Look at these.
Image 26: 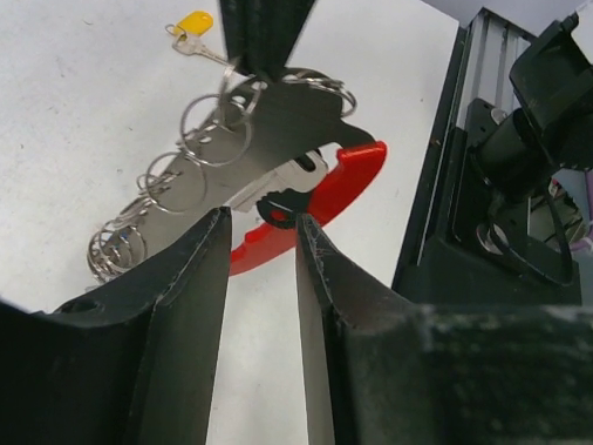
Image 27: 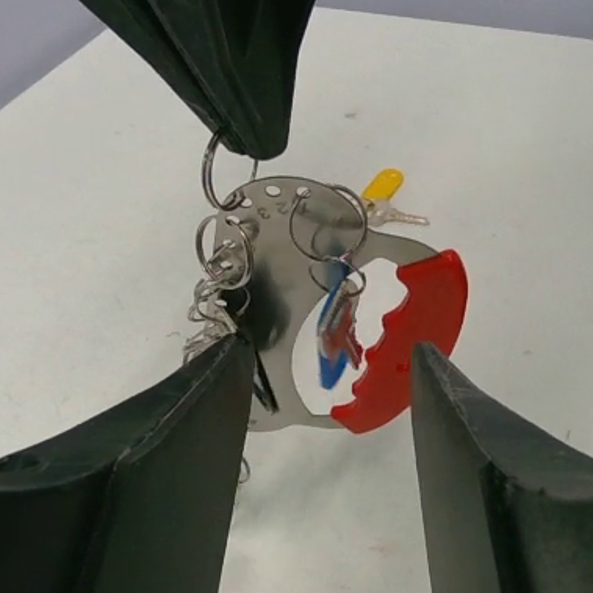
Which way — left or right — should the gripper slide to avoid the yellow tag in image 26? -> right
